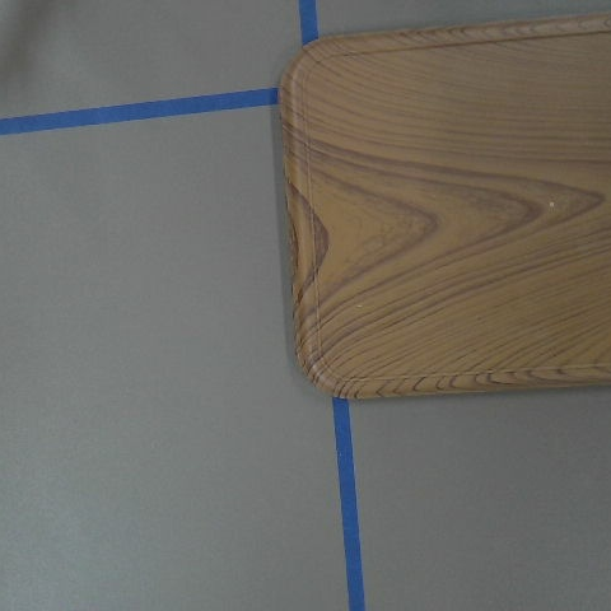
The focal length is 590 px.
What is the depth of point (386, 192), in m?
0.35
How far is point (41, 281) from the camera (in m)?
0.38
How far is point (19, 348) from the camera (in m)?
0.39
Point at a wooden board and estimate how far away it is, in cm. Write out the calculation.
Pixel: (449, 203)
Edges: (452, 29), (472, 391)
Span in pixels = √((472 − 452)² + (391 − 29)²) = 363 px
Actual span ≈ 21.4 cm
Distance from the camera = focal length × actual span / span in pixels = 590 × 21.4 / 363 = 34.8 cm
